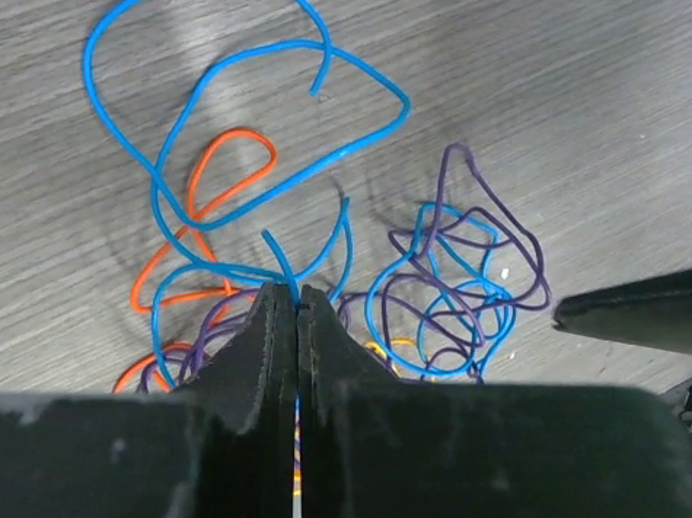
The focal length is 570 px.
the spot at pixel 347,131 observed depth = 7 inches
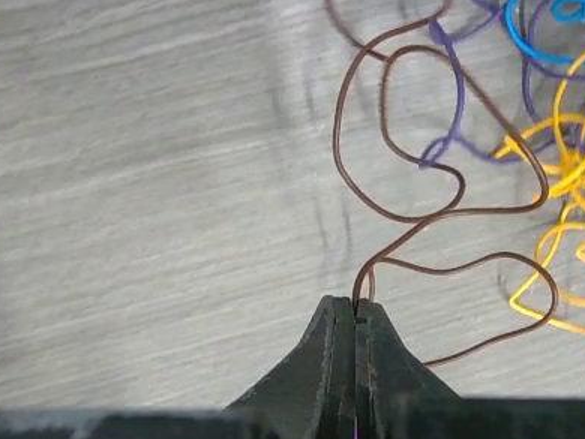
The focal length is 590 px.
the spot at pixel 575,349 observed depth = 11 inches
